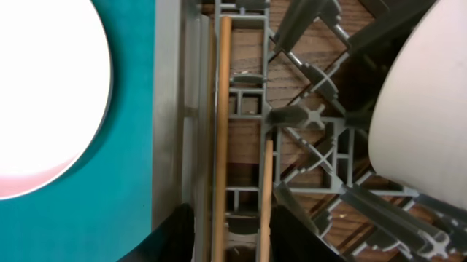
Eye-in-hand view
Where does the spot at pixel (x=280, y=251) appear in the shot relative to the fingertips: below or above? below
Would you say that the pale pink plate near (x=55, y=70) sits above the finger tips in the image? yep
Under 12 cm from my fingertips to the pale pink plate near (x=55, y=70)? nope
